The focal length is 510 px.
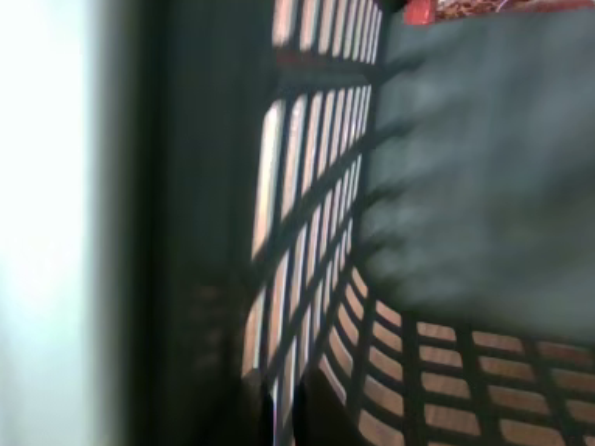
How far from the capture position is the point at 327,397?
0.264 feet

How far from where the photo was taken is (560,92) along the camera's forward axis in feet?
0.928

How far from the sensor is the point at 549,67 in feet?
0.918

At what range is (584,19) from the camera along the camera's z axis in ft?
0.889

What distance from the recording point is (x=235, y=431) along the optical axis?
0.226 ft

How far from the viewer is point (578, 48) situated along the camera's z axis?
27.5 centimetres

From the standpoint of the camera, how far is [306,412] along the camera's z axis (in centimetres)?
7.5

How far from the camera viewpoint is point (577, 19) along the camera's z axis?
0.891 ft
